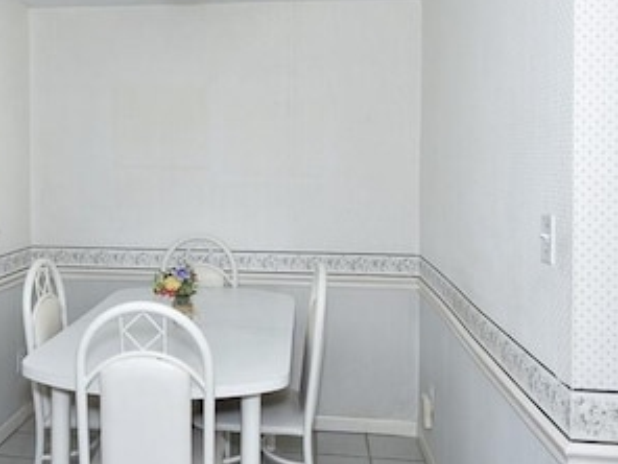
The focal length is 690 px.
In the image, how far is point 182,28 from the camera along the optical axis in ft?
11.8

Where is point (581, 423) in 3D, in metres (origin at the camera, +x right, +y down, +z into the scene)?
(0.57, 0.41, 1.60)

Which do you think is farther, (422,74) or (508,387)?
(422,74)

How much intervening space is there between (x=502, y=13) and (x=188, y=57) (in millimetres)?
1923

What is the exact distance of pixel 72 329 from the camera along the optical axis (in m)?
2.53

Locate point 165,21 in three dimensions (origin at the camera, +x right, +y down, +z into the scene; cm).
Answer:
(-77, -112, 360)

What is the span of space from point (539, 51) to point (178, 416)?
4.38 ft

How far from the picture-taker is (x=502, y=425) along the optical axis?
6.92 ft

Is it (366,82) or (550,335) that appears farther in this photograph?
(366,82)

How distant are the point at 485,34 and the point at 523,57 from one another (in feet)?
1.50

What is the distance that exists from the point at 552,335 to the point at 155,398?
1.02 m

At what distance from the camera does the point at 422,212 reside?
3611mm

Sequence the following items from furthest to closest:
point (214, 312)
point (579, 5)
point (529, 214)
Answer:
point (214, 312)
point (529, 214)
point (579, 5)

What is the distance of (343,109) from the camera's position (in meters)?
3.64

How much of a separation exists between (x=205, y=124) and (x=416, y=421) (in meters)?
1.90

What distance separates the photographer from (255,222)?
370 cm

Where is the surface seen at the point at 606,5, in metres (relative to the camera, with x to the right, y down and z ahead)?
(0.62, -0.48, 1.56)

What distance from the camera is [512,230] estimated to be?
6.66 feet

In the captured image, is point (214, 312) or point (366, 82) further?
point (366, 82)

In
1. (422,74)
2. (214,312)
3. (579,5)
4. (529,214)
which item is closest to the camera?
(579,5)

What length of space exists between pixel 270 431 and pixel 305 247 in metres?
1.34

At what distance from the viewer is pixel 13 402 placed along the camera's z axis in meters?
3.46

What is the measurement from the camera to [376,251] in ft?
12.1
